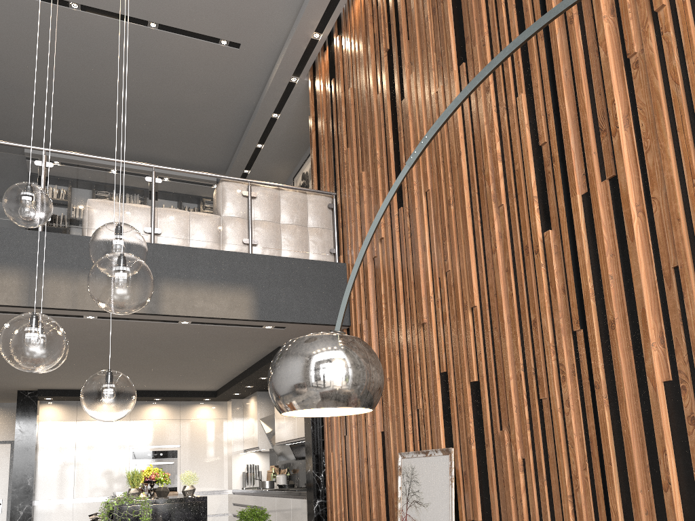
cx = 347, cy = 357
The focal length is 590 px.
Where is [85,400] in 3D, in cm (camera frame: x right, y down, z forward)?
(-115, 19, 261)

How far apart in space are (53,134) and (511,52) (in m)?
8.22

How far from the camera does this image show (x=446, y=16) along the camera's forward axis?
407 cm

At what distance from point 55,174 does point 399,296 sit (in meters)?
2.91

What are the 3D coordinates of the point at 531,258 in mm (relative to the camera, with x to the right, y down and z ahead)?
(998, -539, 3231)

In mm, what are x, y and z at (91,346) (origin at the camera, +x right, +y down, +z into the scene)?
(-2495, -99, 5801)

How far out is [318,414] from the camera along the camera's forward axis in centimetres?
175

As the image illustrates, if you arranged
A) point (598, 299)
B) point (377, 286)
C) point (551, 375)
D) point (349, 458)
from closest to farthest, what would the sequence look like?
1. point (598, 299)
2. point (551, 375)
3. point (377, 286)
4. point (349, 458)

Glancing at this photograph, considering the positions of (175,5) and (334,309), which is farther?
(175,5)

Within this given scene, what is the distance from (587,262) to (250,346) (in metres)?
3.92

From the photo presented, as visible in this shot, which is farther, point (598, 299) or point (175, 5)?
point (175, 5)

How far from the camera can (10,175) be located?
4603mm

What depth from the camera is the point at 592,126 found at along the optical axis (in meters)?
2.87

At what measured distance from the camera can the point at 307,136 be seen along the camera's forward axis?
7.92 metres

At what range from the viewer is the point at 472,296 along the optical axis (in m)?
3.68

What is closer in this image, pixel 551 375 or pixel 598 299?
pixel 598 299

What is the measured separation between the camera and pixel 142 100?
733cm

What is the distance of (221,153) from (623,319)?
23.8 feet

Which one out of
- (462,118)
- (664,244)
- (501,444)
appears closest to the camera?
(664,244)

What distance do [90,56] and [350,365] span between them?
21.9 feet

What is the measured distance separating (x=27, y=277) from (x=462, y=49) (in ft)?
11.5

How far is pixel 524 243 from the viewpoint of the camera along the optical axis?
10.7 feet

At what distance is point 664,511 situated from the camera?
245cm
